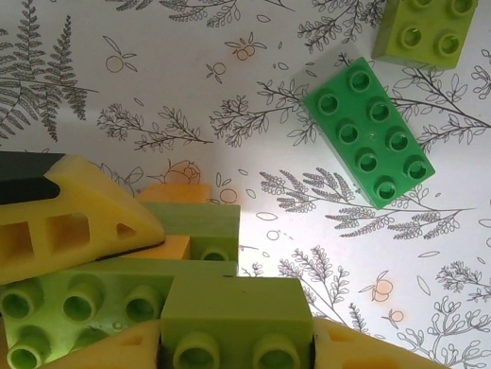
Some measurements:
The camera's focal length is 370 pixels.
How long is the eight-stud green brick at pixel column 368, row 132 physically? Answer in a sentence.
Answer: That's around 63mm.
For a two-finger grasp, how wide is the eight-stud green brick at pixel column 368, row 132? Tell me briefly.
Answer: Approximately 32mm.
Find which of the square light green brick at pixel column 236, row 336 and the four-stud light green brick at pixel column 424, row 19 lies farther from the camera. Answer in a sentence.
Answer: The four-stud light green brick lies farther out.
